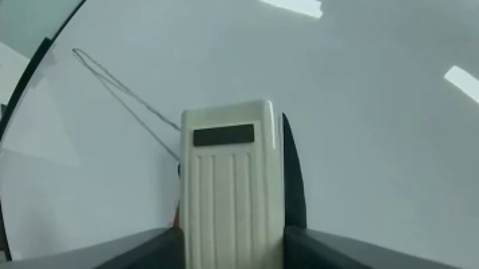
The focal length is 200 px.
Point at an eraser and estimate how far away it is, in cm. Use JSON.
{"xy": [232, 200], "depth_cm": 9.2}
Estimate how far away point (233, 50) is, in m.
0.153
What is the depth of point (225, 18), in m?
0.169
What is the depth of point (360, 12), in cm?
12.5
